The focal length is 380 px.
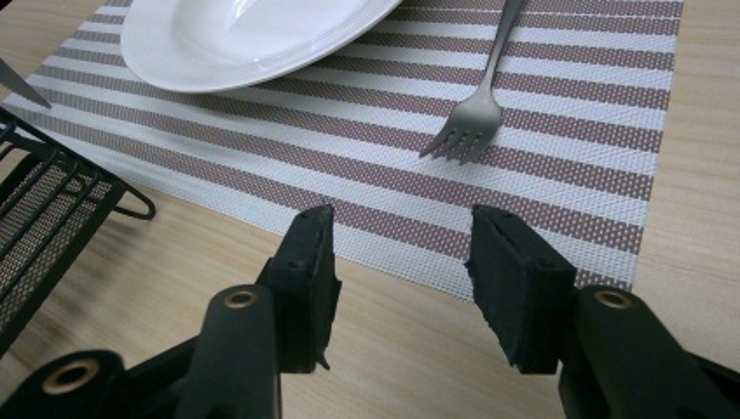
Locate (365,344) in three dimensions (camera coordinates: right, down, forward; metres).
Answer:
(-0.001, 0.051, 0.143)

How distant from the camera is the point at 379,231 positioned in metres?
0.164

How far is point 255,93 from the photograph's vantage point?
0.232 metres

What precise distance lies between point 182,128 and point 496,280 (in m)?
0.219

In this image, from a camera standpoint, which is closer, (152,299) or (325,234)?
(325,234)

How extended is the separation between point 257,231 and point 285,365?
0.371ft

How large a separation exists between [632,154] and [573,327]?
11.7cm

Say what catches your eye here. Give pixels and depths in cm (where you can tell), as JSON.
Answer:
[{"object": "black wire basket", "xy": [44, 210]}, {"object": "fork", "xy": [480, 112], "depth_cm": 17.7}]

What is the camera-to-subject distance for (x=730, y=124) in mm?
147

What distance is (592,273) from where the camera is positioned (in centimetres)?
13.4

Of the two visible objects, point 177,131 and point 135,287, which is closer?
point 135,287

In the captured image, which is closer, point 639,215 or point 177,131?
point 639,215

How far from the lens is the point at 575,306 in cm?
6.8

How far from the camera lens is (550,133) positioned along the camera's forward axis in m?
0.166

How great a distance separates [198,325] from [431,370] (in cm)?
10.2

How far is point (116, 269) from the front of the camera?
0.194 metres

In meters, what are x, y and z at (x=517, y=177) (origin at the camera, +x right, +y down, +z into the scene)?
(0.062, -0.013, 0.160)

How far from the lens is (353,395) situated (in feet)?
0.446
